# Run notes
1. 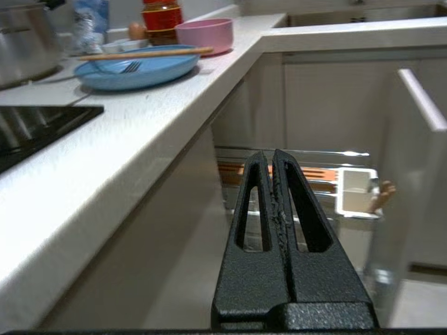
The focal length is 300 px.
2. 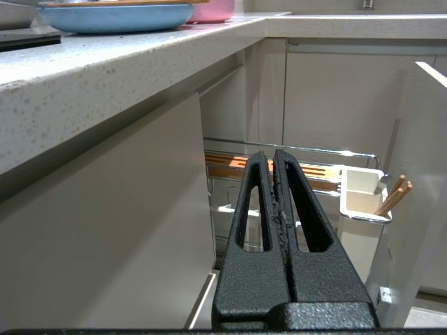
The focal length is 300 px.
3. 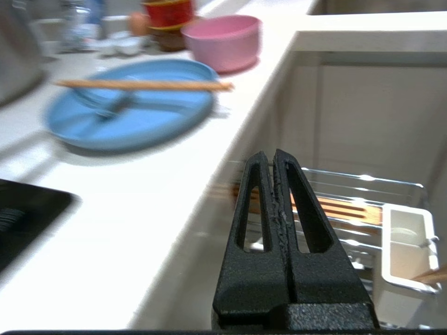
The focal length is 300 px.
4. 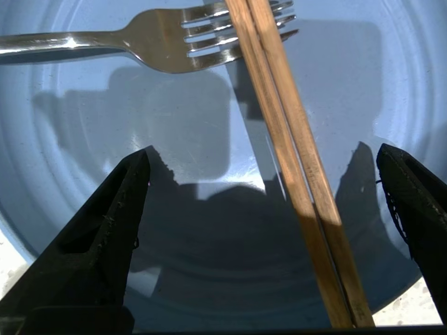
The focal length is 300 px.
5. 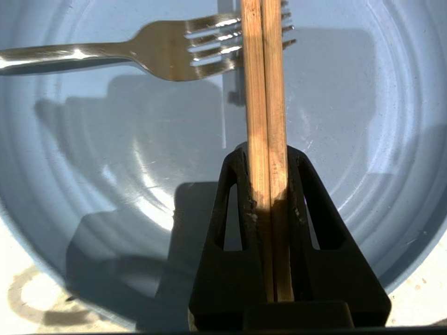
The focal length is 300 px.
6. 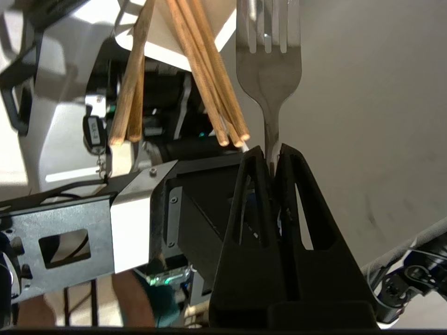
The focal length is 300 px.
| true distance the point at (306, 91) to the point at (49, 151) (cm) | 70.6 |
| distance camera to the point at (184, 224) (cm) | 46.2 |
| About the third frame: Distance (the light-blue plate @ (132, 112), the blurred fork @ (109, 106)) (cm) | 3.5 |
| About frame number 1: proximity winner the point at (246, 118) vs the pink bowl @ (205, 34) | pink bowl @ (205, 34) |
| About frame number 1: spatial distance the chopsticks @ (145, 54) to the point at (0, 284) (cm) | 41.4 |
